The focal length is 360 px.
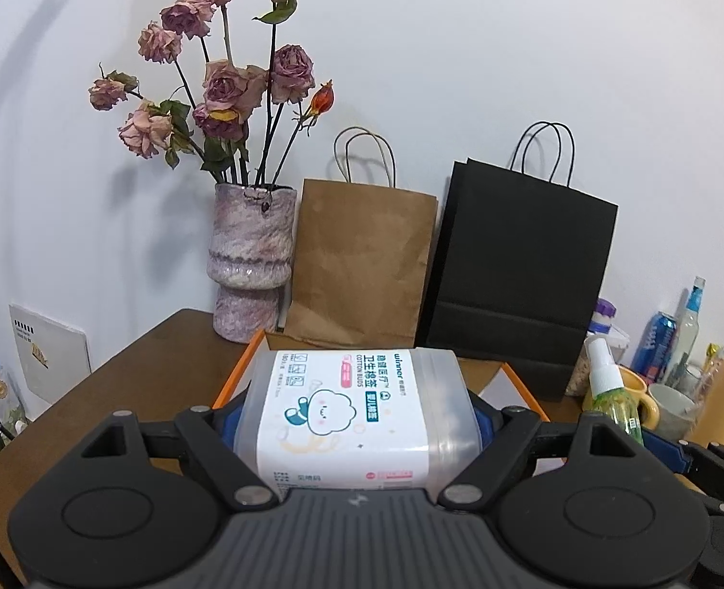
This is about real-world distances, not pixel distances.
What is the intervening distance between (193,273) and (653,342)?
2.999 feet

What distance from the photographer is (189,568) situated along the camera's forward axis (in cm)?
3.6

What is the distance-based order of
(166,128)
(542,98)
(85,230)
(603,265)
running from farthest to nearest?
(85,230) > (542,98) > (603,265) > (166,128)

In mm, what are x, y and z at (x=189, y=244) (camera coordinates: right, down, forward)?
(-317, -94, 604)

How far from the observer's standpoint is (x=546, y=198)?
0.432 meters

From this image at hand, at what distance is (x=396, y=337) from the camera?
1.750 feet

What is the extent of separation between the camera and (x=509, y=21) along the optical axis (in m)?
0.439

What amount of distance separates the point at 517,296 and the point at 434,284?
4.76 inches

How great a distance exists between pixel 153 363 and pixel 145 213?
0.336 meters

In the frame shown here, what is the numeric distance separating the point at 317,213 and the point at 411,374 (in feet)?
1.475

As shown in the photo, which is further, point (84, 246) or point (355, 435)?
point (84, 246)

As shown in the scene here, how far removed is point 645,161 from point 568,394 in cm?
45.7

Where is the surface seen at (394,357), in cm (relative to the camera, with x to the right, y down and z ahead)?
(1.1, 2.1, 11.6)

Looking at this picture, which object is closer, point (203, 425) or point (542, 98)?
point (203, 425)

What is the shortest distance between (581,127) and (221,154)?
58.0 centimetres

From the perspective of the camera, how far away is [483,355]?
0.492 metres

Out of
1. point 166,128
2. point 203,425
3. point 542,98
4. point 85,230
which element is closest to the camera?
point 203,425

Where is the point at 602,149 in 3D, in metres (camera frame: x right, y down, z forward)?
(0.422, -0.257, 0.490)

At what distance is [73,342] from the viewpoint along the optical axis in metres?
0.696

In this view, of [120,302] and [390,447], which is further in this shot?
[120,302]

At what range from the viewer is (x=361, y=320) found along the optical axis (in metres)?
0.533

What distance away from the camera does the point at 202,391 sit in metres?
0.394

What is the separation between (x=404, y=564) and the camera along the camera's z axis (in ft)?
0.137
